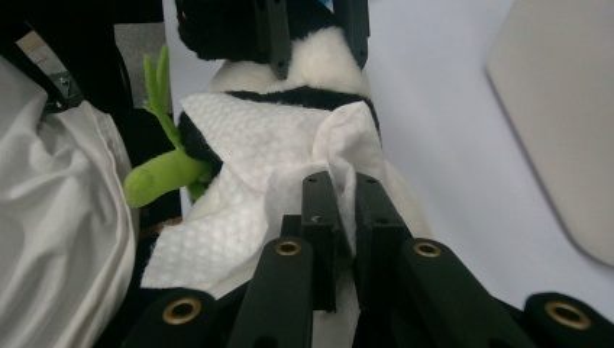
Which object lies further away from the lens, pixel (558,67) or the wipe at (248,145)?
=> Pixel (558,67) is more distant.
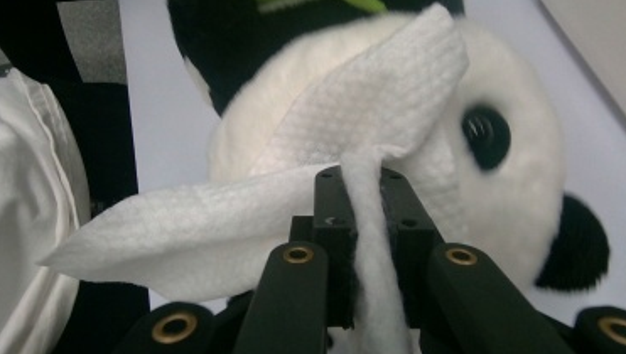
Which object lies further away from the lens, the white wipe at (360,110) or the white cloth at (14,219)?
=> The white cloth is more distant.
